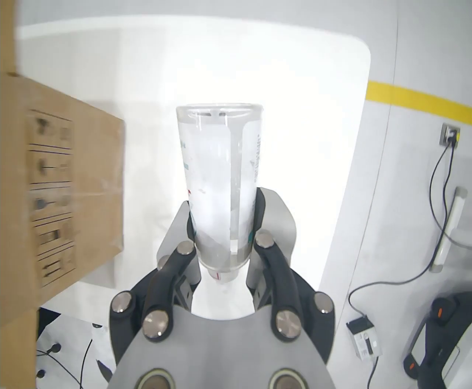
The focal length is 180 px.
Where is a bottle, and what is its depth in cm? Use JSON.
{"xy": [221, 174], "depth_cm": 7.9}
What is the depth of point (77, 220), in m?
0.223
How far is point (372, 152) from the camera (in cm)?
82.5
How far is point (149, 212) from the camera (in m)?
0.317
